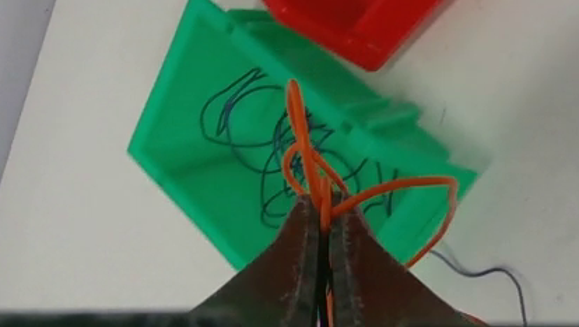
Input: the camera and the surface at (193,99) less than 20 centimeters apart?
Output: no
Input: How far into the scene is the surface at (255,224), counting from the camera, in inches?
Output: 14.8 inches
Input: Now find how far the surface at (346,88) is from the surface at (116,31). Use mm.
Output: 256 millimeters
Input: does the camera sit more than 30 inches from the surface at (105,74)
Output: no
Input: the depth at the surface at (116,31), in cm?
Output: 51.0 centimeters
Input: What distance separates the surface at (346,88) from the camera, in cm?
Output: 33.7 centimeters
